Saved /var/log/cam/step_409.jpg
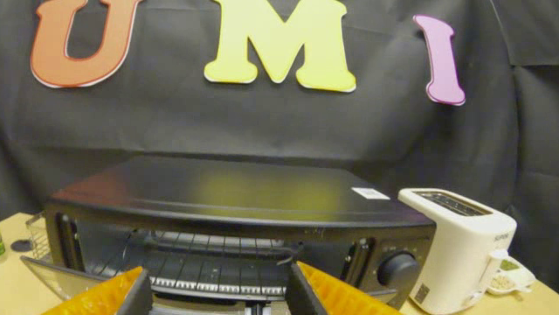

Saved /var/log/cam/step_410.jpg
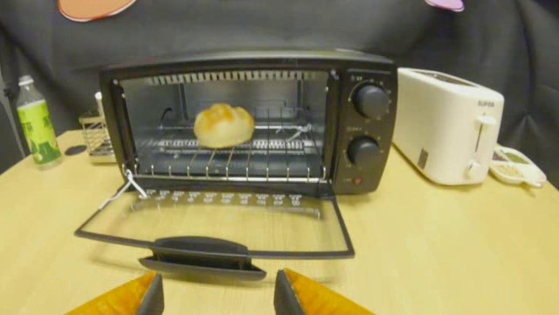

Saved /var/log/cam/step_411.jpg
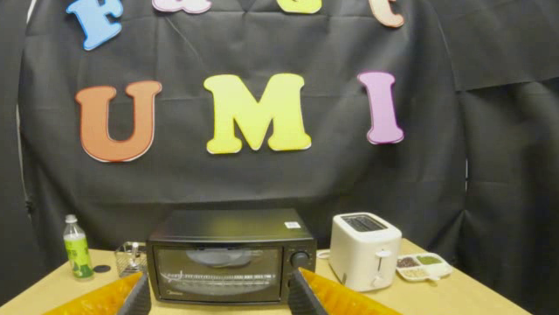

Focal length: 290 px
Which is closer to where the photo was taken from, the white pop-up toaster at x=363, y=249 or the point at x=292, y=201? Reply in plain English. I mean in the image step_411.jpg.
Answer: The white pop-up toaster at x=363, y=249 is nearer.
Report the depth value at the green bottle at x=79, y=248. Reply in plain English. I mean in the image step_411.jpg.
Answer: Approximately 0.549 m.
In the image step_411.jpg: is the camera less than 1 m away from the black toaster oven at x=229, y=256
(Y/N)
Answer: Y
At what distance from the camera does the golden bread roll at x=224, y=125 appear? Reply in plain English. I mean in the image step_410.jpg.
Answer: Approximately 0.327 m.
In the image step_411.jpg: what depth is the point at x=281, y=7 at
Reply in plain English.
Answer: Estimated at 0.982 m.
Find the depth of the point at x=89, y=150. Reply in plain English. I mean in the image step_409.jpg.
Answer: The camera is 0.509 m from the point at x=89, y=150.
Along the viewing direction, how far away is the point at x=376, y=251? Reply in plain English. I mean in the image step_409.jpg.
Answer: Around 0.202 m.
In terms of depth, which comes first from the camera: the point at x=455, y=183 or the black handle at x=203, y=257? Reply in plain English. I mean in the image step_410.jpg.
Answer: That would be the black handle at x=203, y=257.
